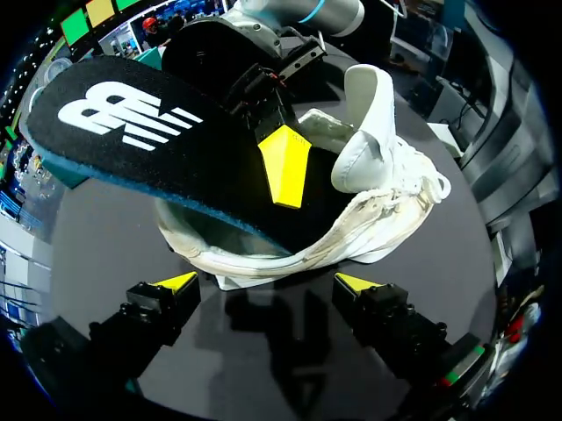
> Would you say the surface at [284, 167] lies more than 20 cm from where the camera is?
No.
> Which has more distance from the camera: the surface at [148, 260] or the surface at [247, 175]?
surface at [148, 260]
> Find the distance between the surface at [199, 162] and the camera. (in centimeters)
6.3
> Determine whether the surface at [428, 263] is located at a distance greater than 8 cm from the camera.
Yes.
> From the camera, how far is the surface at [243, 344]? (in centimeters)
14.7
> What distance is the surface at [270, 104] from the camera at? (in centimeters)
10.0
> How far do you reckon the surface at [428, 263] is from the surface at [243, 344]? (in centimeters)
23.0
